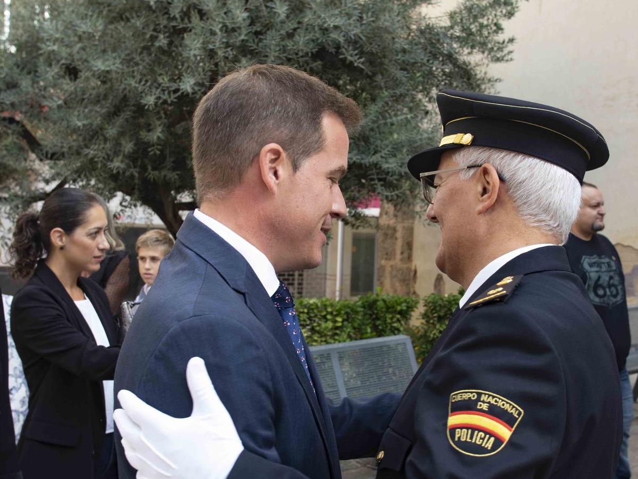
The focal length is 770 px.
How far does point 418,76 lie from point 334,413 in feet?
18.4

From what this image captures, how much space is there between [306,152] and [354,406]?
0.72 metres

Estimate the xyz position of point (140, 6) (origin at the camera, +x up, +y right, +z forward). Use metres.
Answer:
(1.83, -1.40, 6.16)

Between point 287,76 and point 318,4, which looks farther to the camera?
point 318,4

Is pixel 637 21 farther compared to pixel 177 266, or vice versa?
pixel 637 21

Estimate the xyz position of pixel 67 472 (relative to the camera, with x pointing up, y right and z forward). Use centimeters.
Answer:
(-91, -98, 301)

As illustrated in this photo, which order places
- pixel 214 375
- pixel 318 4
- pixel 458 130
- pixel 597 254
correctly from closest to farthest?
pixel 214 375
pixel 458 130
pixel 597 254
pixel 318 4

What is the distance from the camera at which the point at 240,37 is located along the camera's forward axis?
19.0 ft

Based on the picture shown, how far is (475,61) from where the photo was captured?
8.78m

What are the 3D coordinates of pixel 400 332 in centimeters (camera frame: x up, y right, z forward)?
(-87, 76, 711)

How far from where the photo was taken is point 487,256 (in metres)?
1.75

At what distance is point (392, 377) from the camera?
580 cm

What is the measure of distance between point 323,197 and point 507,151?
44 centimetres

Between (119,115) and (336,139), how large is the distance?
4.82 meters

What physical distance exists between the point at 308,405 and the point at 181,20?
5.17 meters

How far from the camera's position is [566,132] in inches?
68.2

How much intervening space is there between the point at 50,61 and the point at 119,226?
2883 millimetres

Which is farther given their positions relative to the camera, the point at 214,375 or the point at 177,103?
the point at 177,103

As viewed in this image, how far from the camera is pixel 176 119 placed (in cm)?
637

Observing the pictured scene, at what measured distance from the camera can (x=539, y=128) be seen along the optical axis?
5.67 ft

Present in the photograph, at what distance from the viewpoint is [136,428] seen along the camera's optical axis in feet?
4.15

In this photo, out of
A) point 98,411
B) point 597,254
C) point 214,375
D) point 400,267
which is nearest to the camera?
point 214,375

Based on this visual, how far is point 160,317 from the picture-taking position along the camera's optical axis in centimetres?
136
